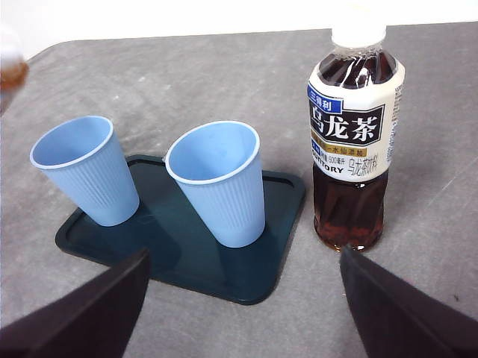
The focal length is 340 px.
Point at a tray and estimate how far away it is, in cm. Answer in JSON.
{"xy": [188, 259], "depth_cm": 33.6}
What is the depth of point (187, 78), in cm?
61.6
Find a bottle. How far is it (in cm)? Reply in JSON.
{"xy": [354, 89], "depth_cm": 19.6}
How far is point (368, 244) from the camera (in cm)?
30.4
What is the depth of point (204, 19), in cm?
71.3
